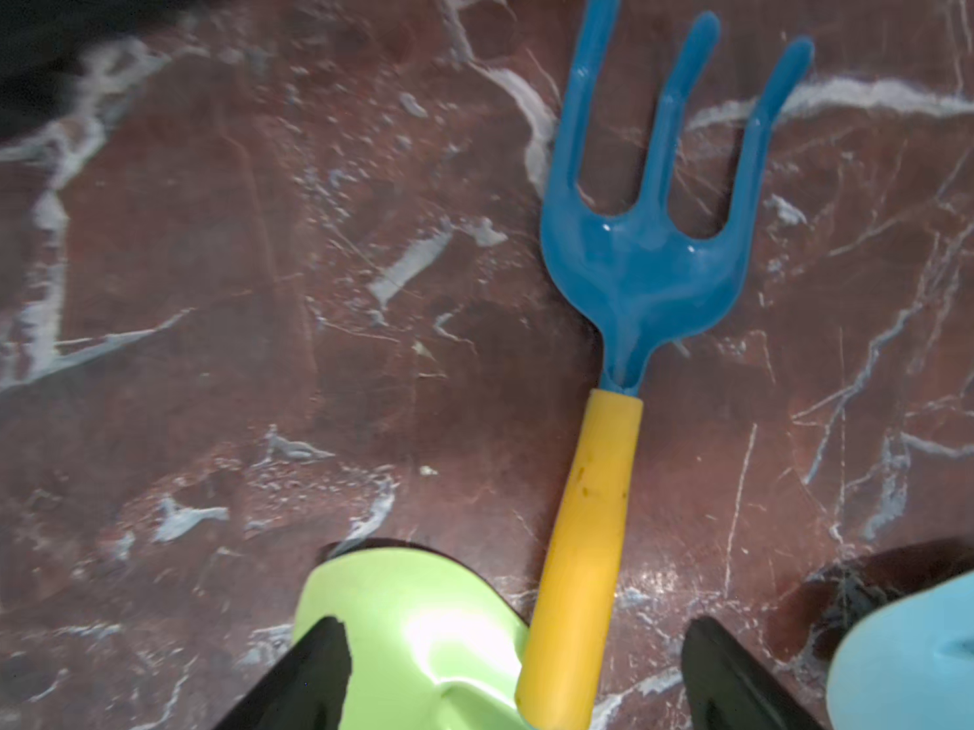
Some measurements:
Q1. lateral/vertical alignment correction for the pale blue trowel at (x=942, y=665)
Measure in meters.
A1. 0.162 to the right, 0.075 down

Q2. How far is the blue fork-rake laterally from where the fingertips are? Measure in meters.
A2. 0.045 to the right

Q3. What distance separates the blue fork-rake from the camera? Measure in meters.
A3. 0.146

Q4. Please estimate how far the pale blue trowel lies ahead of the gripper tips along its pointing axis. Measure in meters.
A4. 0.045

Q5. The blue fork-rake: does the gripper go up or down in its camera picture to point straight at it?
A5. up

